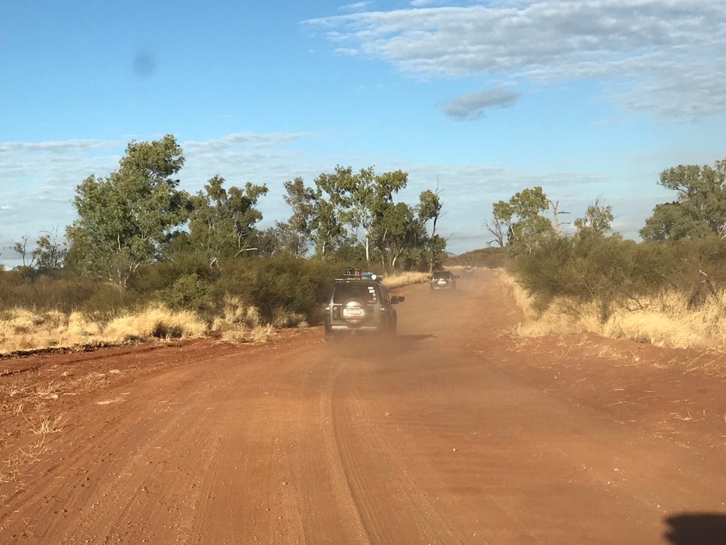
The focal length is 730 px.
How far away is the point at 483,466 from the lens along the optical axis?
7684 millimetres

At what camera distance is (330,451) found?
27.9ft

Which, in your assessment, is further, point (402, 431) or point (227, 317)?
point (227, 317)

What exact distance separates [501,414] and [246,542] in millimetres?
5596

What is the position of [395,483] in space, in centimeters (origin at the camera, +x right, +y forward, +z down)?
(32, 716, 207)

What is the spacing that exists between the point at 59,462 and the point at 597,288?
16110mm

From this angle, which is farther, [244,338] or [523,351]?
[244,338]

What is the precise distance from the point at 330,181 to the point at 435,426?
68.0 m

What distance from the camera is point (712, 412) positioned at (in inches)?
365

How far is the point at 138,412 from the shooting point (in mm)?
11062

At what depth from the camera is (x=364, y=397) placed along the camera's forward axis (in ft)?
40.0

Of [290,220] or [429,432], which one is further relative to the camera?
[290,220]

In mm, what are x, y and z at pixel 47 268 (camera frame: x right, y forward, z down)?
(-22211, 51156, -293)

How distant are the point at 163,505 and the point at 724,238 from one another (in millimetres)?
21348

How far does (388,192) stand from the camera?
257 feet

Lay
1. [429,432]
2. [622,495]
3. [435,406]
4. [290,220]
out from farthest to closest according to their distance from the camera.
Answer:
[290,220], [435,406], [429,432], [622,495]

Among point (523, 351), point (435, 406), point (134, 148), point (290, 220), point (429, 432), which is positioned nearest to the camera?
point (429, 432)

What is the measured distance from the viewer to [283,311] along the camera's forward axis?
3189 cm

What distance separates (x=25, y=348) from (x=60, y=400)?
9.08 m

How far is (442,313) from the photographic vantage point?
119 ft

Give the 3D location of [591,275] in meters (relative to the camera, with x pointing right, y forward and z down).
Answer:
(6.60, 21.05, 0.08)

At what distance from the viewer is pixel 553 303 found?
2302 centimetres

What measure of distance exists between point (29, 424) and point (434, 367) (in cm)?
868
